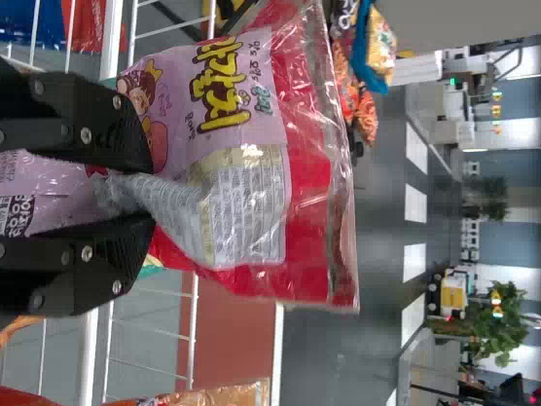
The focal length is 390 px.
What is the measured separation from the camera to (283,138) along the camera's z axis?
0.159 metres

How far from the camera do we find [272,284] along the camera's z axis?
0.162 meters

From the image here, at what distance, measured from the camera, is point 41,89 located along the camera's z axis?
11.6 cm

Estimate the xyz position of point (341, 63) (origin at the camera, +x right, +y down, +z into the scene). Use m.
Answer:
(0.207, -0.410, 1.107)

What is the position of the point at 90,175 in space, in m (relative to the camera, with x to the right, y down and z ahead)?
(-0.083, -0.013, 0.179)

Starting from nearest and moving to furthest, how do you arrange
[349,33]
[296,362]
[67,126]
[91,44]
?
[67,126] → [91,44] → [349,33] → [296,362]

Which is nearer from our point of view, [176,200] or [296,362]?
[176,200]

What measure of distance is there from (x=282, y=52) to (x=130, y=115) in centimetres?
7.0

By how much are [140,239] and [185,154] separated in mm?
41

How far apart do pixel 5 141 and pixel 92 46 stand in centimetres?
24.8

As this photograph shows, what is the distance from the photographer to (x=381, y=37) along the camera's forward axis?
120.5cm

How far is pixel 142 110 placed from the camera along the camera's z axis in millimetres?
184

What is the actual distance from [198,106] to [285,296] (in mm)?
91

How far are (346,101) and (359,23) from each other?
262mm

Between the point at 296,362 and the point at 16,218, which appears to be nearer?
the point at 16,218

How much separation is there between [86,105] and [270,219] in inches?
3.09

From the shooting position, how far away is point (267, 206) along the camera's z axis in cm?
15.2

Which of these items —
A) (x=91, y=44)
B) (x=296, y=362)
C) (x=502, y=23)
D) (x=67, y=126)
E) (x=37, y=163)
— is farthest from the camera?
(x=296, y=362)

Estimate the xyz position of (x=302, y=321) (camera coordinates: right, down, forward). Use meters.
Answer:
(0.227, 0.849, 2.754)

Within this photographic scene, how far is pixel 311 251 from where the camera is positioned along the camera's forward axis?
16.0 cm

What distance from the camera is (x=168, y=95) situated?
17.7 cm

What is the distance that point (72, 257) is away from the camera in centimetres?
12.5

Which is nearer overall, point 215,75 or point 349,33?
point 215,75
